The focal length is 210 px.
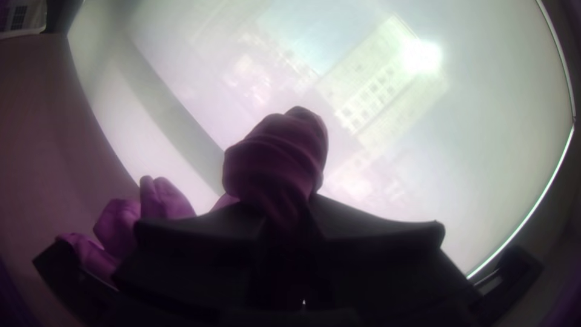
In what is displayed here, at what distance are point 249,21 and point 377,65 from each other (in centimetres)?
25.3

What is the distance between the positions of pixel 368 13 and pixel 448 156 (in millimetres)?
329

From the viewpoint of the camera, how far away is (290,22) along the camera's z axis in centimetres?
33.7

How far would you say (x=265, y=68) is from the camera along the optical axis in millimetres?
363

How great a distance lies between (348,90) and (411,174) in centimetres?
21.3

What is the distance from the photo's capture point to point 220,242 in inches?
1.41

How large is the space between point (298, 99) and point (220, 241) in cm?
34.5

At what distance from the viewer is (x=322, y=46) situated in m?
0.340

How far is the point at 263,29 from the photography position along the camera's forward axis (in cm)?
34.7

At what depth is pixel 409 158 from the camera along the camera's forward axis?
360mm

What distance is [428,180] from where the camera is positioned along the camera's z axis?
36.2cm

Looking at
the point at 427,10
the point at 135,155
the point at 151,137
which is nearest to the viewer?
the point at 427,10

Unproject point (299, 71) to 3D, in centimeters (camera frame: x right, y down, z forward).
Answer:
(1.5, -11.9, 35.6)

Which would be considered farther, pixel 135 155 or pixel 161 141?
pixel 161 141

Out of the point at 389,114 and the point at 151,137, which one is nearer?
the point at 389,114

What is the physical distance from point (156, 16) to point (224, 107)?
0.310 meters

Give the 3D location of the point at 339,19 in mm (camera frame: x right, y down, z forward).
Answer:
(87, -215, 324)

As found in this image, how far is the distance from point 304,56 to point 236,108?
0.521 feet

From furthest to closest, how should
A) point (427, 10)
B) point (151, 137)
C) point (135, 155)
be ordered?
point (151, 137) > point (135, 155) > point (427, 10)

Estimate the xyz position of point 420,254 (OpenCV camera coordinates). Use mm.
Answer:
(30, 27, 35)

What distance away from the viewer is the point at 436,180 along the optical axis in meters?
0.359

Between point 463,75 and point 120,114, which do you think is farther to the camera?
point 120,114

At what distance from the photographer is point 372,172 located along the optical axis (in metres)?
0.377
